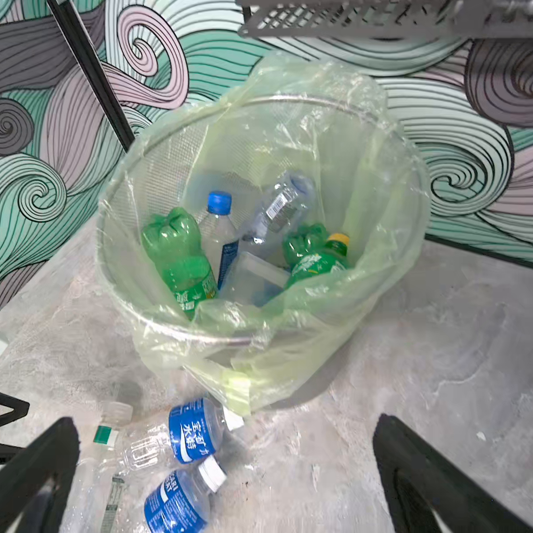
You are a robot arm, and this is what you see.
Input: In this image, which is closer: the green bottle at column 172, row 234 or the blue cap at column 219, row 198?
Output: the green bottle
Input: Not the length, the width: how wide is the blue label at column 192, row 447? Answer in centimetres. No need to be exact.
Output: 5 cm
Input: Estimate the distance from the camera to the blue label at column 192, row 447. Answer in centimetres. No need to be exact.
Output: 36 cm
